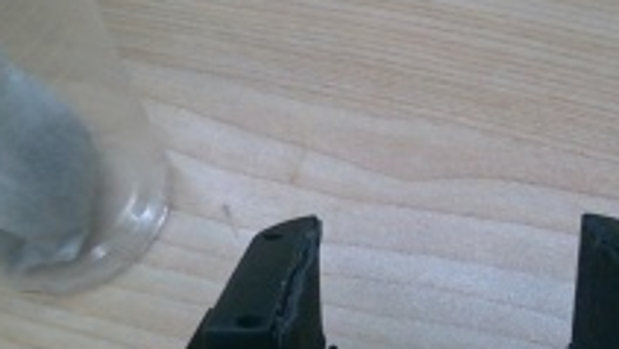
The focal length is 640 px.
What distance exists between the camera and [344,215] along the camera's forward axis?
14.4 centimetres

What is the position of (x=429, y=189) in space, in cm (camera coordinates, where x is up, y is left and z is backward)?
(-0.3, -2.8, -14.4)

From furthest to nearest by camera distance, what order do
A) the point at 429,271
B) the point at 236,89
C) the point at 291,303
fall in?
the point at 236,89, the point at 429,271, the point at 291,303

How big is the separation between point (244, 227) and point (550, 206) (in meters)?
0.069

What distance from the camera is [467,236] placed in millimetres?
135

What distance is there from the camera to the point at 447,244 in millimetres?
135

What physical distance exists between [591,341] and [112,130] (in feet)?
0.334

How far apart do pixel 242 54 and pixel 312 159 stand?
4.3 centimetres

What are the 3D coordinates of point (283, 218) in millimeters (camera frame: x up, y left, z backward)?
(-10, 6, -146)

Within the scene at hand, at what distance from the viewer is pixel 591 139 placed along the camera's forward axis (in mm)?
144

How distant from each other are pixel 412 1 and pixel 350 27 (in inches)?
0.78

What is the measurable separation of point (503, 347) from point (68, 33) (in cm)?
10.1

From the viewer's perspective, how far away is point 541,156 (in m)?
0.144

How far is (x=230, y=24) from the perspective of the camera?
188mm

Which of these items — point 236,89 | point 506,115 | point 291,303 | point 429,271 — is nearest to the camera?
point 291,303

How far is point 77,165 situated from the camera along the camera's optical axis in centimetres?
13.6

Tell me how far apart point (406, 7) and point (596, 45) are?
0.053m

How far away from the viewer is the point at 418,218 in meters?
0.140

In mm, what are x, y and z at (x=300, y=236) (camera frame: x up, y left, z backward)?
(-9, 1, -94)

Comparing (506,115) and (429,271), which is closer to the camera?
(429,271)

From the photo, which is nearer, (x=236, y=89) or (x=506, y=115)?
(x=506, y=115)

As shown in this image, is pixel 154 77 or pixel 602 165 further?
pixel 154 77

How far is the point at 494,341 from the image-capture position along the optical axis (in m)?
0.120
